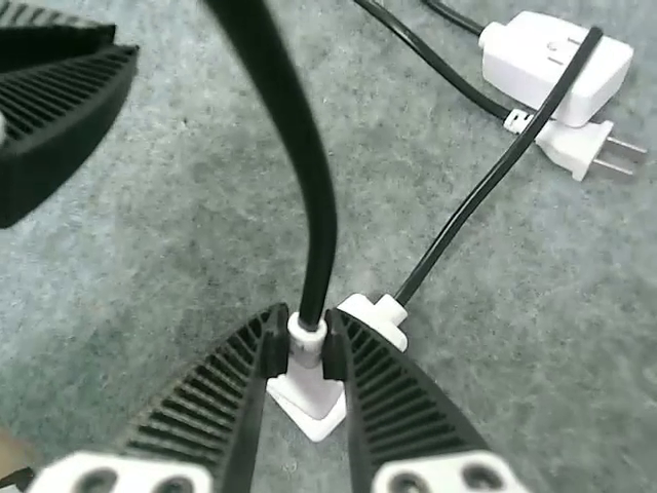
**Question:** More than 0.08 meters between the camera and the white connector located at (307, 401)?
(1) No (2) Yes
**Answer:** (2)

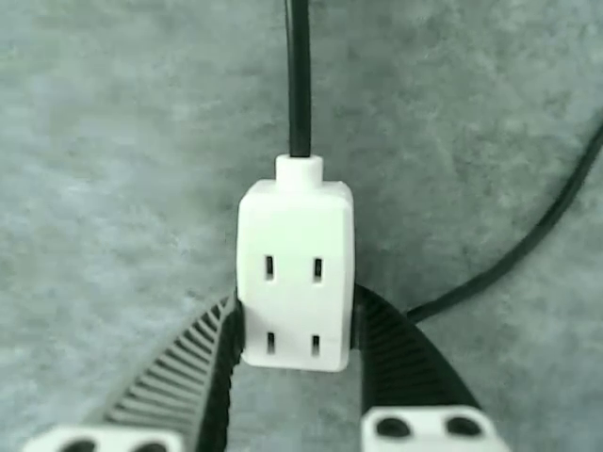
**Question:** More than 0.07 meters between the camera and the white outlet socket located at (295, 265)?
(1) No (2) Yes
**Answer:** (2)

